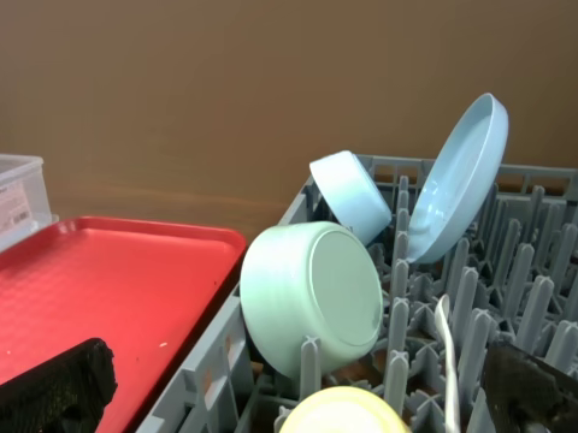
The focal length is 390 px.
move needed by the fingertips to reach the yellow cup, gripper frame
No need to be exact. Right 20 mm, down 76 mm, forward 47 mm
